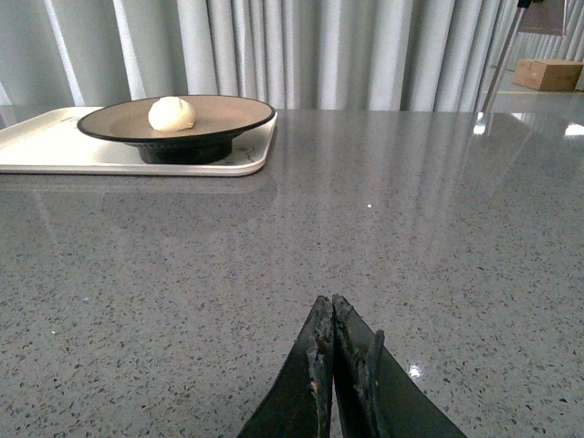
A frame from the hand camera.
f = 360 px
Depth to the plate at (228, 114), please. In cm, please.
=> I'd estimate 49.4 cm.
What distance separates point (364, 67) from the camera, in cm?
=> Estimated at 68.6 cm.
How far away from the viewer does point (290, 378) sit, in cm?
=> The depth is 6.8 cm.
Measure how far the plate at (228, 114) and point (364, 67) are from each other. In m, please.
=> 0.329 m or so.
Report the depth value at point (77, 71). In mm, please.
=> Its depth is about 665 mm.
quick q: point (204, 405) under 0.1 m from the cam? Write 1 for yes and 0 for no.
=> 0
